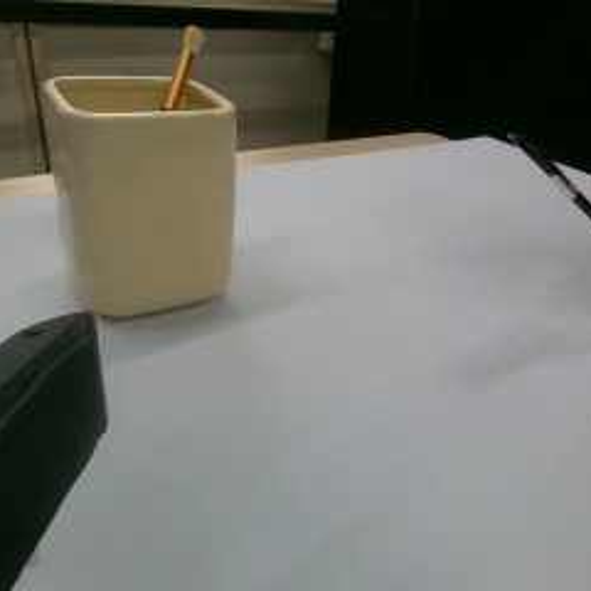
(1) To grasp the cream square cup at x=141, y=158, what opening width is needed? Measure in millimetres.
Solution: 83 mm
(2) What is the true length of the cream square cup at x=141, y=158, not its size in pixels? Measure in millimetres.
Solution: 133 mm
